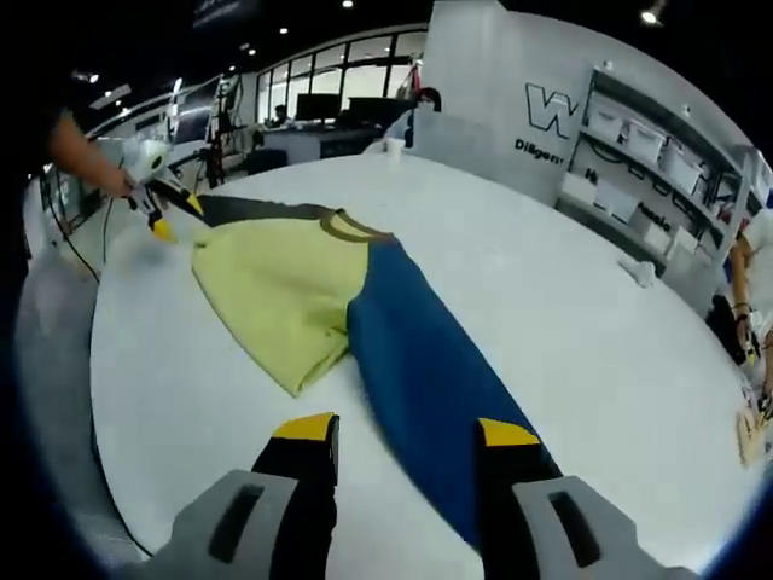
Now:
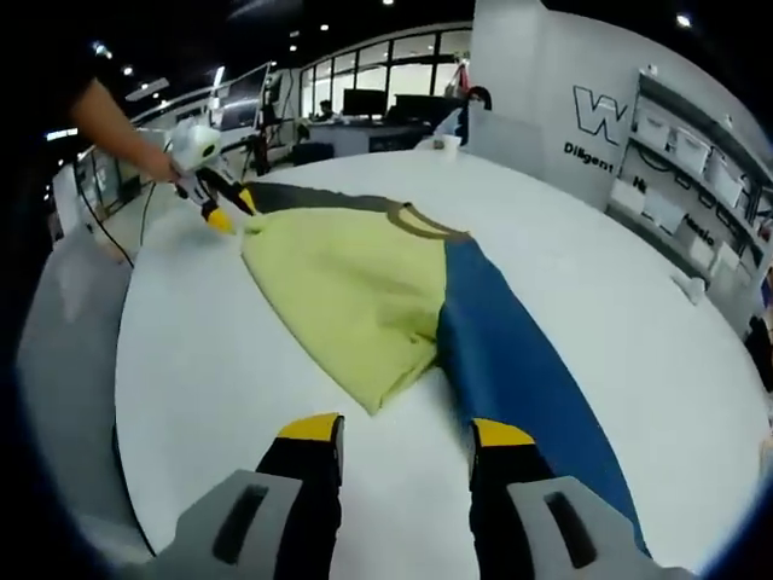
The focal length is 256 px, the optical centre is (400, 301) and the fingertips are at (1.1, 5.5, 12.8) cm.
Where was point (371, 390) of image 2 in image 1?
[294, 378]
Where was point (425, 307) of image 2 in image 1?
[339, 305]
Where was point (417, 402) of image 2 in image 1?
[333, 387]
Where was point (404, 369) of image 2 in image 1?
[318, 358]
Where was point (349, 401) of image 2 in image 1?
[279, 390]
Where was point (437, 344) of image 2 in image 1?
[349, 336]
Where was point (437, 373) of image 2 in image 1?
[350, 361]
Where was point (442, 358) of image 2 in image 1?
[353, 348]
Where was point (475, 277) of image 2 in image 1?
[394, 275]
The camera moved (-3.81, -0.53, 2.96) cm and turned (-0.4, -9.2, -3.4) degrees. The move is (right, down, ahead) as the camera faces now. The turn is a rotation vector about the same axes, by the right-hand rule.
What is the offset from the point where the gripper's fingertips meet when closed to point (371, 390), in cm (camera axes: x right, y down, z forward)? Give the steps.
Match in image 1: (294, 378)
Lens distortion: too large to triangulate
Estimated depth ~ 16.8 cm
Right of the camera ~ -2.0 cm
Down from the camera ~ 6.1 cm
From the fingertips = (right, down, depth) - fingertips = (-2.0, 6.1, 16.8) - (1.1, 5.5, 12.8) = (-3.1, 0.6, 4.0) cm
Between the fingers? no
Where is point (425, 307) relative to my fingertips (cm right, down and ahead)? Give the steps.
Match in image 1: (339, 305)
Lens distortion: small
Corrected for the turn = (339, 305) rotated by (0.4, 9.2, 3.4) degrees = (381, 301)
Shift in x = 381 - 425 = -44 px
Pixels from centre = 381 - 400 = -19 px
Depth = (focal length * move right - pixels from centre * move ahead) / shift = (256 * (-3.81) - (-19) * 2.96) / (-44) = (-975.36 - (-56.24)) / (-44) = -919.12 / (-44) = 20.9 cm
Right of the camera = (x - centre x) * depth / focal length = (425 - 400) * 20.9 / 256 = 2.0 cm
Down from the camera = (y - centre y) * depth / focal length = (307 - 301) * 20.9 / 256 = 0.5 cm
From the fingertips = (right, down, depth) - fingertips = (2.0, 0.5, 20.9) - (1.1, 5.5, 12.8) = (0.9, -5.0, 8.1) cm
Between the fingers? no
